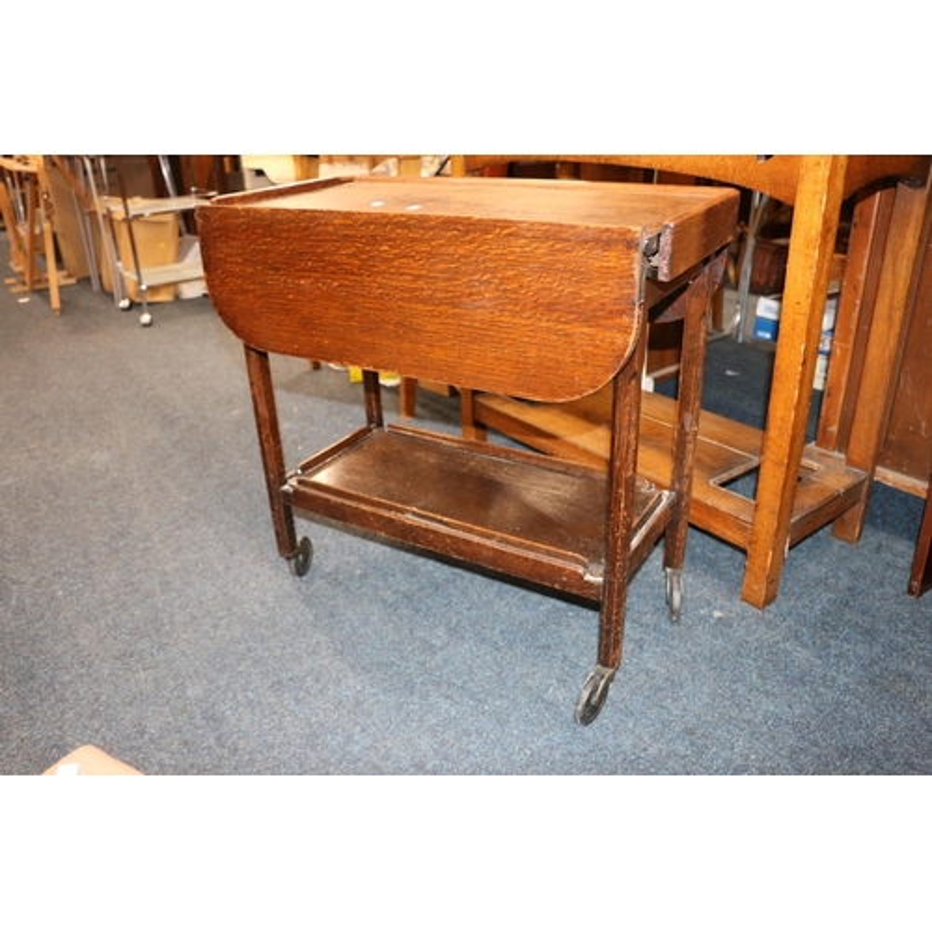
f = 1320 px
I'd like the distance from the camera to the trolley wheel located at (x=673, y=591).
83.7 inches.

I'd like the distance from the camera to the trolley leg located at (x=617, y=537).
71.9 inches.

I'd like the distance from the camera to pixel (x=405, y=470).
87.6 inches.

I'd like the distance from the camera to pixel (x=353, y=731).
75.5 inches.

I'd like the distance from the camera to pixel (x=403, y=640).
83.3 inches.

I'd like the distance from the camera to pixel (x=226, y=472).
107.2 inches.

